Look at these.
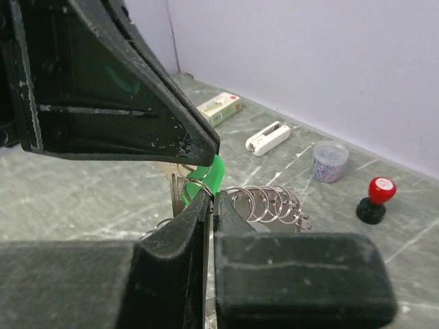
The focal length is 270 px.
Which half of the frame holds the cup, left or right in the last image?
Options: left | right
right
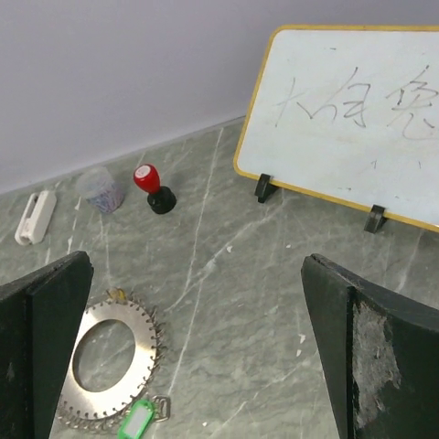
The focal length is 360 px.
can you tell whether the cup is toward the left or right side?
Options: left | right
left
